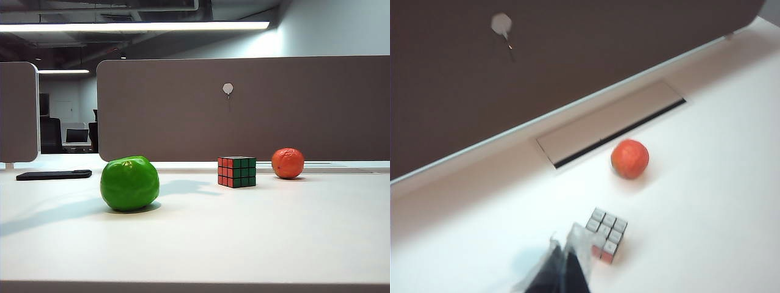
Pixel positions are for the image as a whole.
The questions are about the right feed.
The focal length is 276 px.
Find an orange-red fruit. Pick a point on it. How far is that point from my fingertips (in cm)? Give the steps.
Where the fingertips would meet: at (563, 258), depth ≈ 9.5 cm
Orange-red fruit: at (629, 159), depth ≈ 50.0 cm
Ahead = object depth − fingertip depth = 50.0 − 9.5 = 40.5 cm
Right of the fingertips ≈ 8.0 cm
Down from the fingertips ≈ -1.6 cm
Total distance = √(ahead² + right² + down²) = √(40.5² + 8.0² + (-1.6)²) = 41.3 cm
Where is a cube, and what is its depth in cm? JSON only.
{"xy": [606, 234], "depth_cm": 42.2}
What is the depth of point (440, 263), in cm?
44.4
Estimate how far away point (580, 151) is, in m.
0.583
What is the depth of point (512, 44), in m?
0.444
